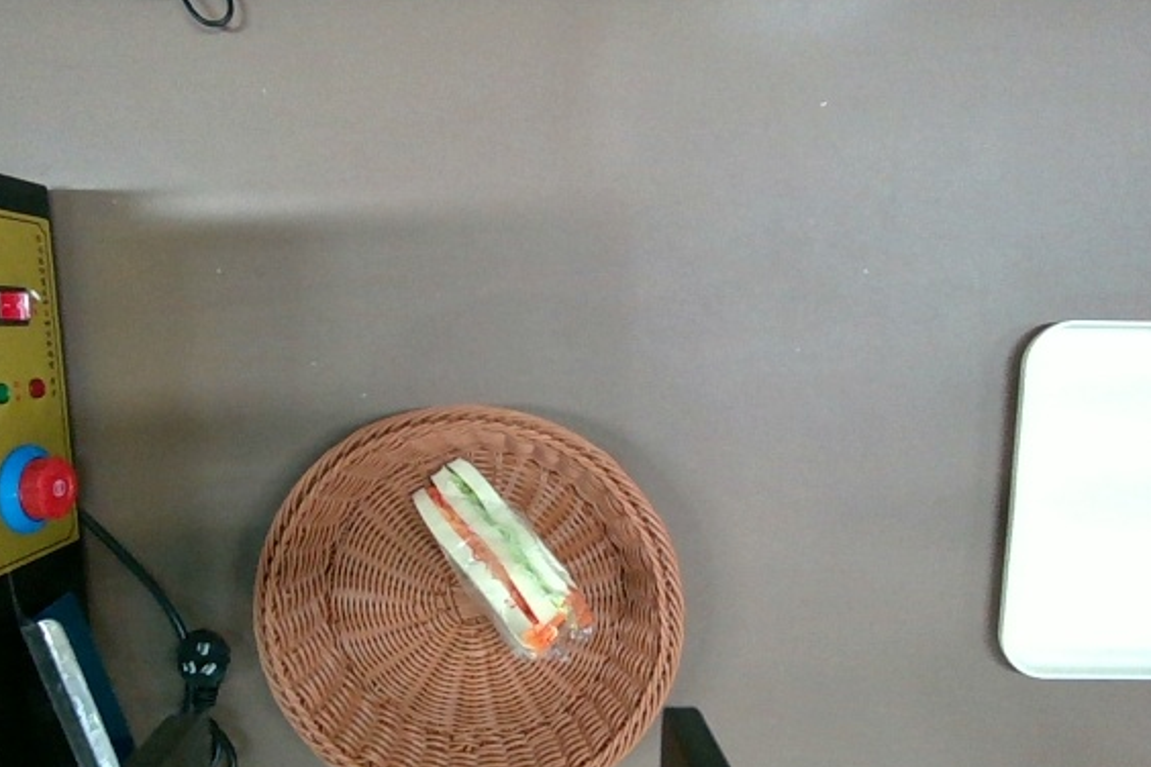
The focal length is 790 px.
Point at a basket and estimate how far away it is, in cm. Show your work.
Pixel: (360, 698)
Endpoints: (254, 611), (682, 611)
Span in pixels = 682 − 254 = 428 px
Real span ≈ 29.3 cm
Depth = focal length × real span ÷ span in pixels = 790 × 29.3 ÷ 428 = 54.1 cm
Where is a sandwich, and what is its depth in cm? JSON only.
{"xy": [503, 557], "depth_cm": 49.0}
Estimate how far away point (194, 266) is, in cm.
56.8
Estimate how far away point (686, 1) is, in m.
0.544
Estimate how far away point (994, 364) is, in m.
0.568
